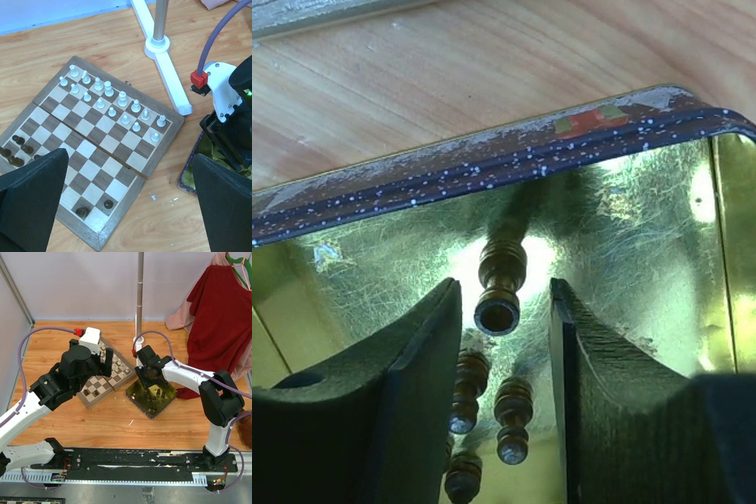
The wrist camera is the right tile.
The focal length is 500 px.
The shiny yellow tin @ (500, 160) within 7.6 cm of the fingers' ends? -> yes
